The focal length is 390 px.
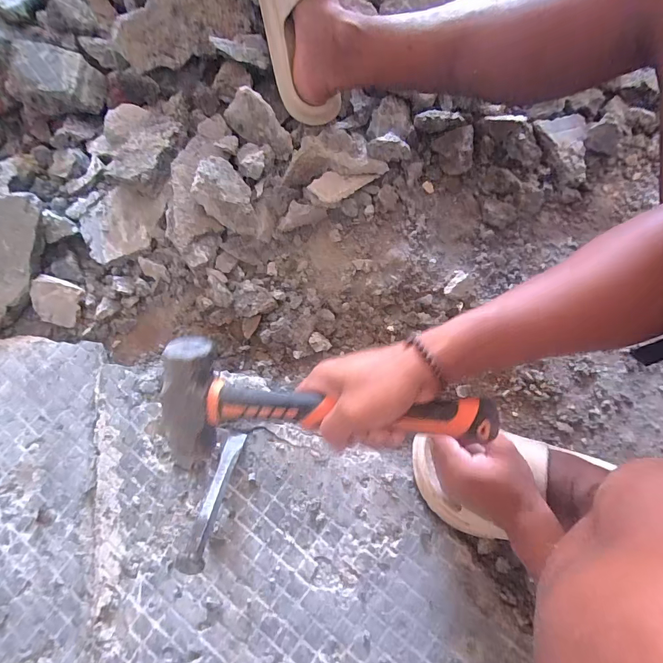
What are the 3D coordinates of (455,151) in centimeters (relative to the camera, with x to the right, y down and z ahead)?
(17.8, -25.9, 54.2)

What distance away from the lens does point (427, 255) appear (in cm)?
55.6

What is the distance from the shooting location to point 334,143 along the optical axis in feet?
1.852

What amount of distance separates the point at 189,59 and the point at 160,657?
2.580ft

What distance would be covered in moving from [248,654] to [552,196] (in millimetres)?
696

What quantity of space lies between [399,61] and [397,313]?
317 millimetres

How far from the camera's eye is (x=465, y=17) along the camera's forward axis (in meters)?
0.415

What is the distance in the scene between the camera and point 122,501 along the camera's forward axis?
0.483 metres

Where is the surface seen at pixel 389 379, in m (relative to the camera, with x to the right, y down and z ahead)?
(0.046, 0.036, 0.302)

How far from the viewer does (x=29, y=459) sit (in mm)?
500

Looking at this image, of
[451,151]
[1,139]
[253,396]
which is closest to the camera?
[253,396]

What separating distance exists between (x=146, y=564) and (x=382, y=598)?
27.5 cm

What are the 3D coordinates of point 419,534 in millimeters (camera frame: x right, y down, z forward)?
(102, 232, 454)

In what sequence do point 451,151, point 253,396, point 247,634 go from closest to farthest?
point 253,396, point 247,634, point 451,151

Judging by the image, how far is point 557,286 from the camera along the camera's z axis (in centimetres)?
30.3

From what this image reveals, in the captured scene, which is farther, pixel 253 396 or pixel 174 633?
pixel 174 633

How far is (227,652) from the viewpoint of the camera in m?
0.442

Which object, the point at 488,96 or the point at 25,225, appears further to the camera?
the point at 25,225

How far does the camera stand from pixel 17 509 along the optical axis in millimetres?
486

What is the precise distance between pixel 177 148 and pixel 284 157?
156 mm

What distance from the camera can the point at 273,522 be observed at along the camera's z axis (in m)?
0.470

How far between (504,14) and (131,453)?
2.163 feet

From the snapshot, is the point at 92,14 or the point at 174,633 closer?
the point at 174,633
